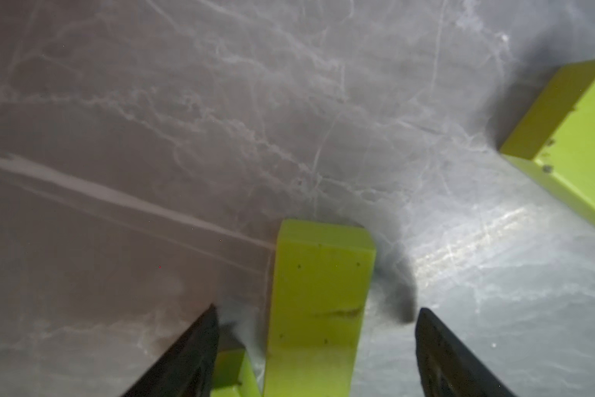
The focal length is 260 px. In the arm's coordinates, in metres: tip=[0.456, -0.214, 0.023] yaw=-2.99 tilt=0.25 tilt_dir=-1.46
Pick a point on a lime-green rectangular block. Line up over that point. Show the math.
Lime-green rectangular block: at (320, 270)
Going straight down, the gripper lands at: (319, 323)
Gap right in the picture: about 0.001 m
Gap up in the picture: about 0.027 m
Picture right, in the arm's axes = (cos(yaw), sin(yaw)) = (cos(-2.99), sin(-2.99)) = (-0.989, -0.151)
Picture up, in the arm's axes = (-sin(yaw), cos(yaw)) = (0.151, -0.989)
Move = gap right * picture right + gap up * picture up = 0.001 * (-0.989, -0.151) + 0.027 * (0.151, -0.989) = (0.003, -0.027) m
Goal = tip + move = (0.456, -0.214) + (0.003, -0.027) = (0.459, -0.241) m
Distance to move = sqrt(0.003^2 + (-0.027)^2) = 0.027 m
Lined up before moving (within 0.02 m)? 0.027 >= 0.02, so no
